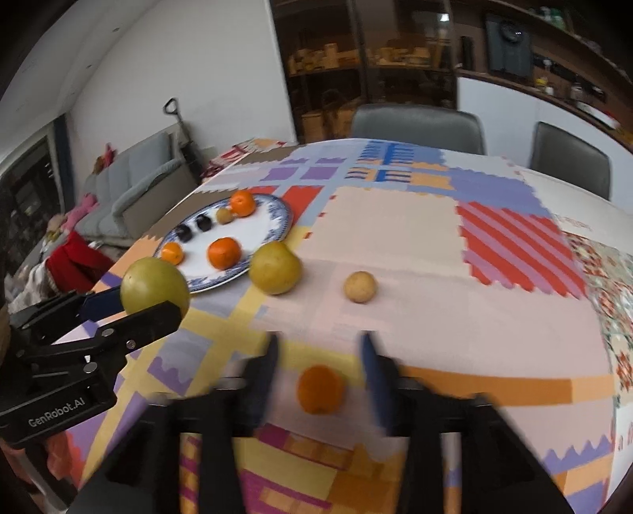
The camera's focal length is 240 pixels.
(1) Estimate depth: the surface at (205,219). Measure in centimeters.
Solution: 33.7
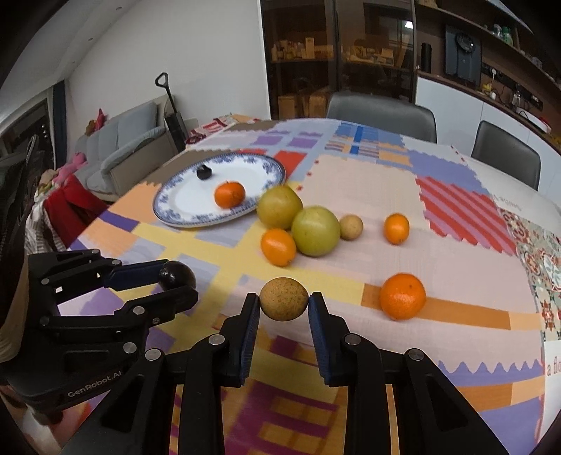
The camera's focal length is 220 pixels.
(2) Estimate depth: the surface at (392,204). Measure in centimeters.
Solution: 27.3
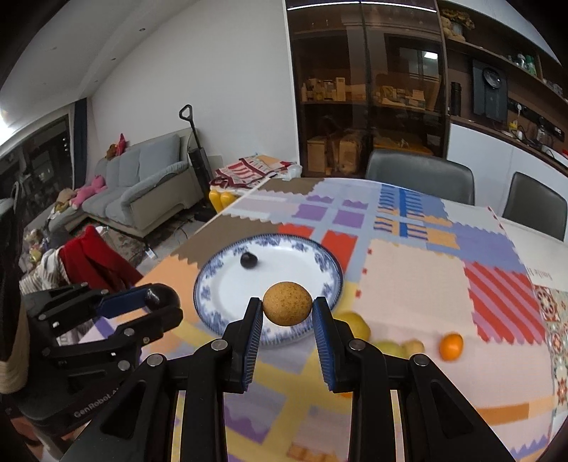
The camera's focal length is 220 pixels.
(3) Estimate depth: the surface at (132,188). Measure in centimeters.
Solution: 136.0
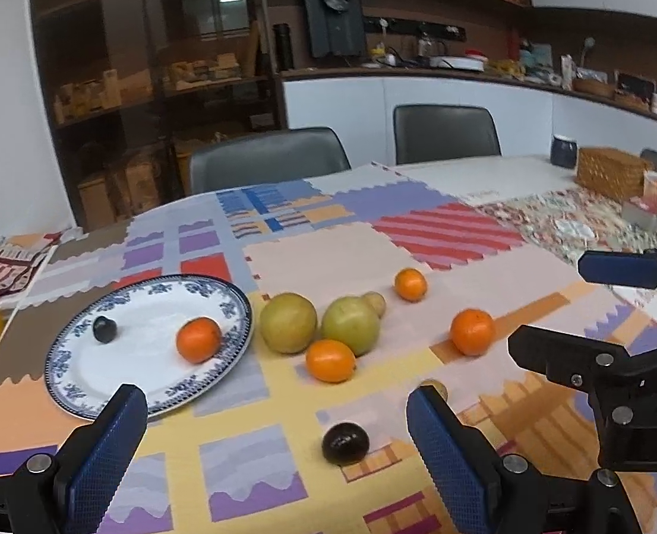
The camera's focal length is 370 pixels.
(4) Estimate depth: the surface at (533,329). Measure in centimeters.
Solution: 12.5
